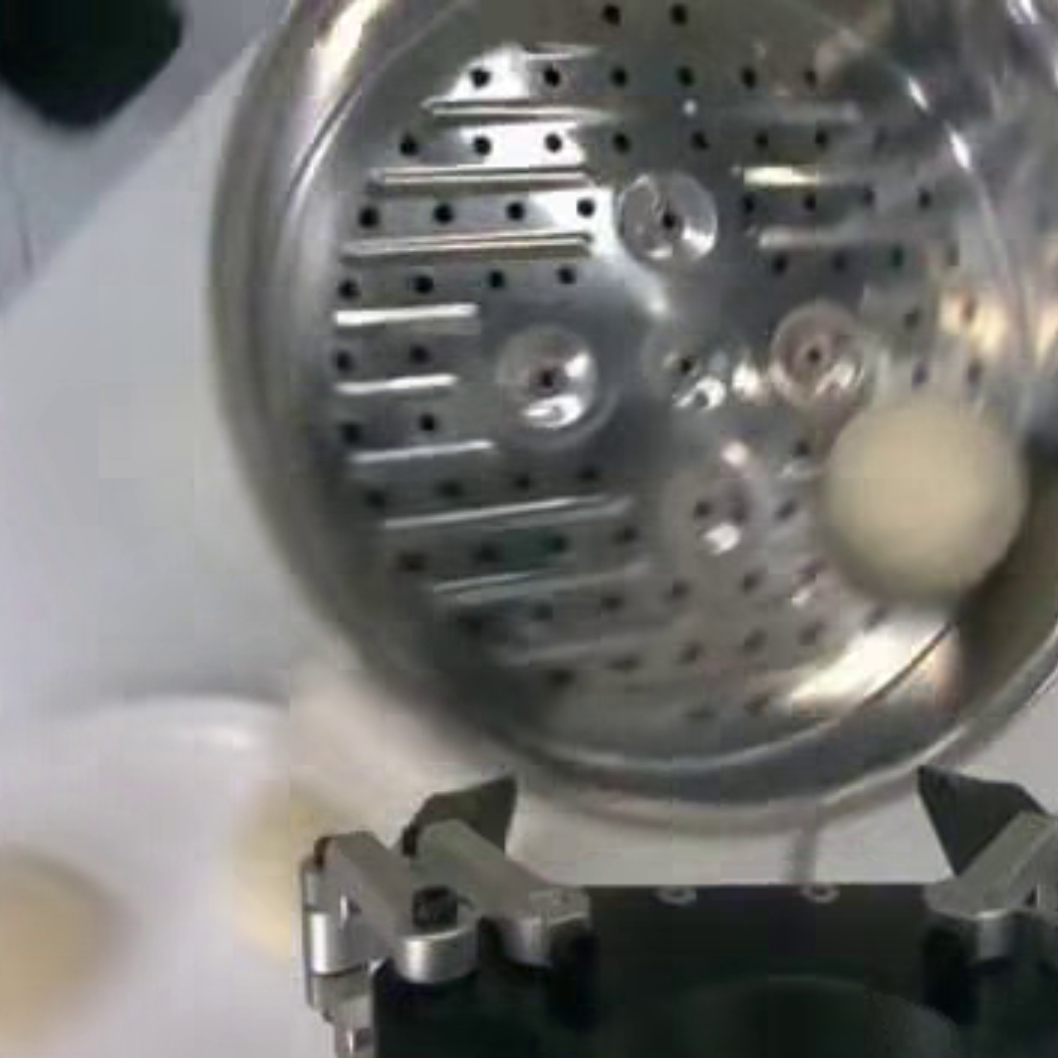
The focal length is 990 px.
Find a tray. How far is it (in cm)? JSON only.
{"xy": [617, 360], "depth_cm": 35.2}
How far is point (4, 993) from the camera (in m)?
0.43
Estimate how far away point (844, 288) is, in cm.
37.4
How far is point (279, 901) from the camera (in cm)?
45.4
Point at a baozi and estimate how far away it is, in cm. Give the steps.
Location: (919, 491)
Edge pixels: (851, 421), (997, 567)
Size in pixels = sqrt((997 - 851)^2 + (567 - 421)^2) = 206 px
Physical size: about 7.3 cm
Distance from the camera = focal length * physical size / size in pixels = 990 * 7.3 / 206 = 35.1 cm
